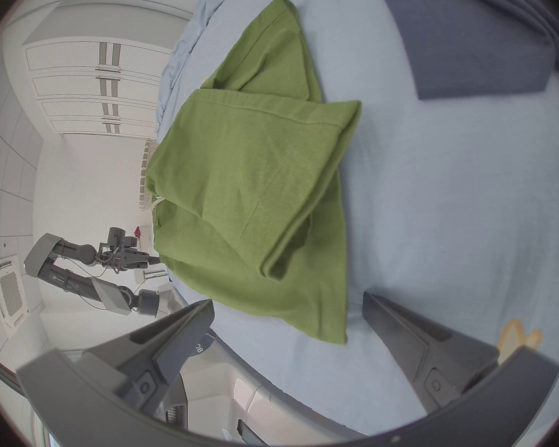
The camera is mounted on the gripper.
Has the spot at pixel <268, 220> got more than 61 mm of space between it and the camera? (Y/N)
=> Y
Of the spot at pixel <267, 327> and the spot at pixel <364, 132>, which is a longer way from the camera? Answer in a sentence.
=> Of the pair the spot at pixel <267, 327> and the spot at pixel <364, 132>, the one farther out is the spot at pixel <267, 327>.
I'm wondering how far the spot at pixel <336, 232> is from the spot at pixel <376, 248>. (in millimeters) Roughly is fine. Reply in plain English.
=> Straight-line distance, the spot at pixel <376, 248> to the spot at pixel <336, 232>: 21 mm.
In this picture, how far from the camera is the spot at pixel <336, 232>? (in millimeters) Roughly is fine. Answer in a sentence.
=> The z-distance from the camera to the spot at pixel <336, 232> is 80 mm.
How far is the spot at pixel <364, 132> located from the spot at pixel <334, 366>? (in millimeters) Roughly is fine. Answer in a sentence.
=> Between the spot at pixel <364, 132> and the spot at pixel <334, 366>, the distance is 135 mm.
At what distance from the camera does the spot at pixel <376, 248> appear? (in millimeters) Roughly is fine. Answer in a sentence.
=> Looking through the camera, the spot at pixel <376, 248> is about 66 mm away.
